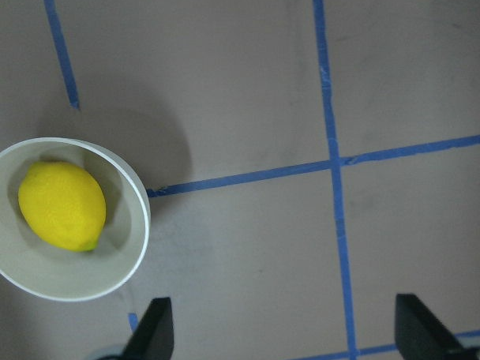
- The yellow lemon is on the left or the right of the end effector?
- left
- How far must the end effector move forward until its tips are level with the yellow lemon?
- about 0.166m
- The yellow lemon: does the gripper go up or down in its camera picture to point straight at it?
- up
